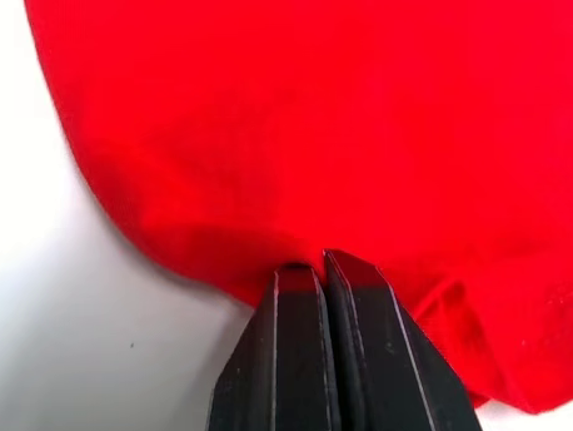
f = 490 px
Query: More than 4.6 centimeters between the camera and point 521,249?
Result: Yes.
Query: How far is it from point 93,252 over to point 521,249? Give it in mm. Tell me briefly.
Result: Straight-line distance, point 93,252 to point 521,249: 91 millimeters.
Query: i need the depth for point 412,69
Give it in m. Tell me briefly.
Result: Seen from the camera, point 412,69 lies at a depth of 0.121 meters.
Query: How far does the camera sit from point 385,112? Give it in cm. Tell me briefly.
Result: From where the picture was taken, point 385,112 is about 11.4 centimeters away.
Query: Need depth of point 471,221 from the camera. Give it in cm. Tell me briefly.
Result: Seen from the camera, point 471,221 lies at a depth of 10.7 centimeters.
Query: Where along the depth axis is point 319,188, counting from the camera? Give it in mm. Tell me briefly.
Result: The range from the camera to point 319,188 is 103 millimeters.
